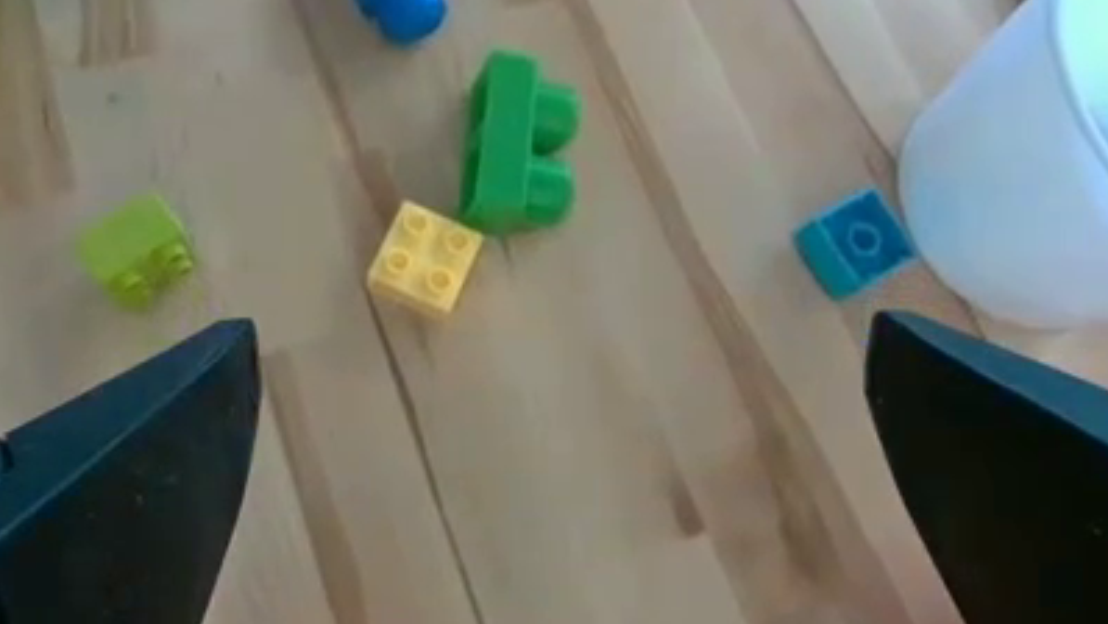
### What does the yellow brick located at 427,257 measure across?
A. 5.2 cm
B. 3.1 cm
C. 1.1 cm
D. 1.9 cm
B. 3.1 cm

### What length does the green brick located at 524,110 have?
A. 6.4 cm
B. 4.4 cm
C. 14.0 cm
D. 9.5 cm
A. 6.4 cm

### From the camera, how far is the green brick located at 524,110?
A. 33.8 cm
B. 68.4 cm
A. 33.8 cm

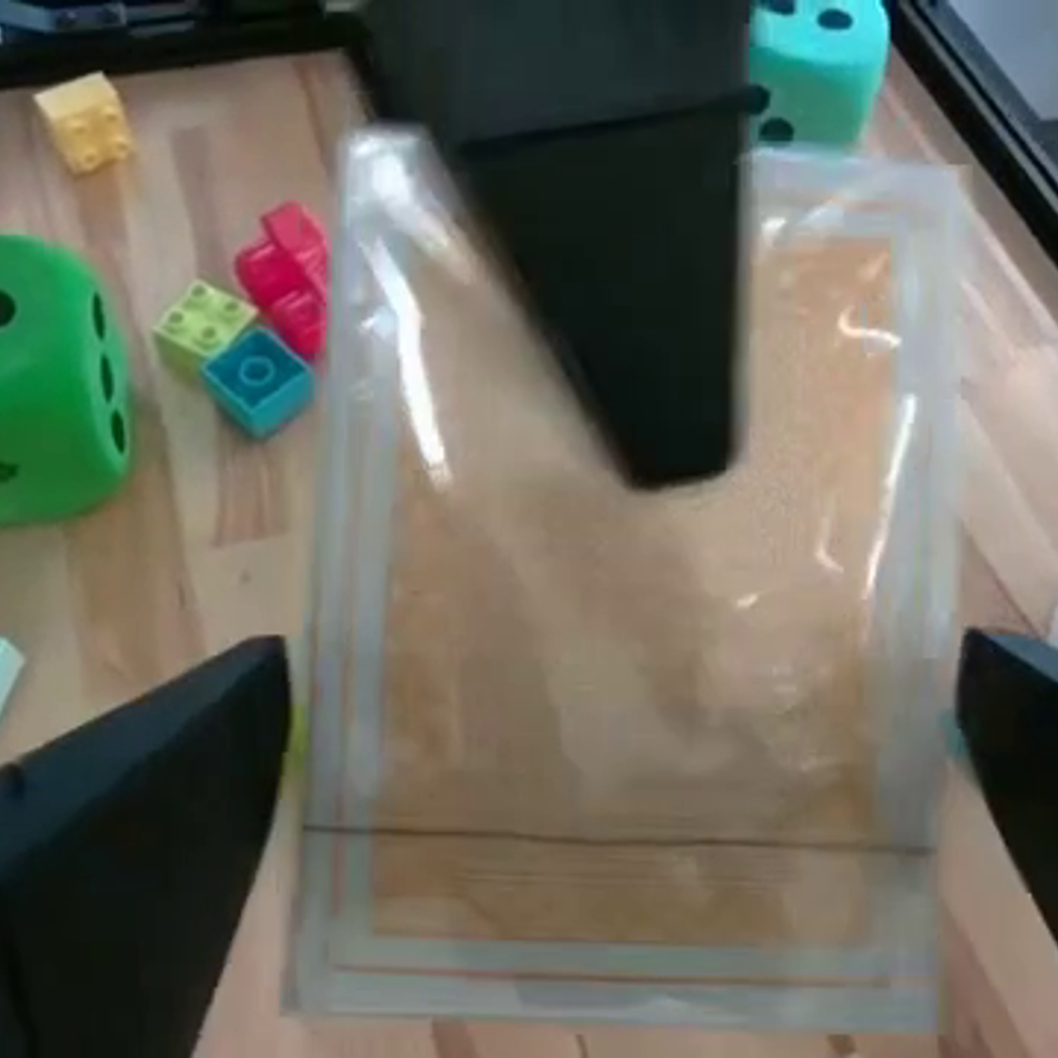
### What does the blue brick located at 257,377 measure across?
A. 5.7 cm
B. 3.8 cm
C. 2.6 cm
B. 3.8 cm

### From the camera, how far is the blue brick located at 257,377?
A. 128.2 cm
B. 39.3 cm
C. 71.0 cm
B. 39.3 cm

